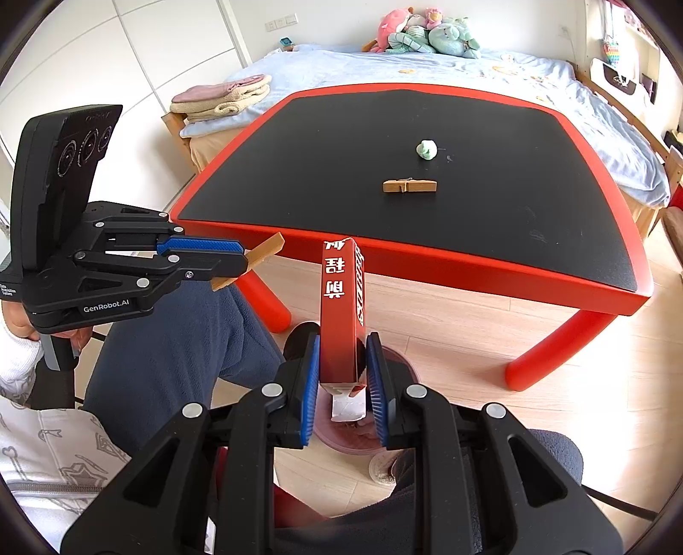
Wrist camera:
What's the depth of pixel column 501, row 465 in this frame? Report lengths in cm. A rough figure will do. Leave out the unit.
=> 4
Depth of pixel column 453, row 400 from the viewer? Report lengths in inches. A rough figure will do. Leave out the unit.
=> 21
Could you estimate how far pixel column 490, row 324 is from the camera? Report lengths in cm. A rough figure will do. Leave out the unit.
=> 62
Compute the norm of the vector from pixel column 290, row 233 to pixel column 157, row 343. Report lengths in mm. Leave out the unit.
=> 182
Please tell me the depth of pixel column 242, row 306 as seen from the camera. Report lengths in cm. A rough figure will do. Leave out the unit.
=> 33
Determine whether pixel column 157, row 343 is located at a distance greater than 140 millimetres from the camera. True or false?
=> true
